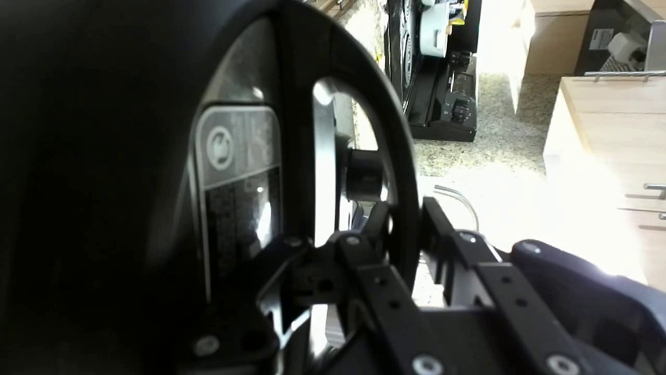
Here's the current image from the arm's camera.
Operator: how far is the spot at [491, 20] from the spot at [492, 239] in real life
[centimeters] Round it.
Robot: 191 centimeters
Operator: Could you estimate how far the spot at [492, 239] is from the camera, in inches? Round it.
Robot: 45 inches
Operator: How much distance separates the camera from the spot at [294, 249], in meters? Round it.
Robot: 0.12 meters
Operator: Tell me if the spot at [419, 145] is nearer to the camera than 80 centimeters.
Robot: Nope
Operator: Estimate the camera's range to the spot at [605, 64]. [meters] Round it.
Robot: 1.63 meters
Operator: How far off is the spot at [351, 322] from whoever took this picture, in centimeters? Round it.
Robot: 11 centimeters
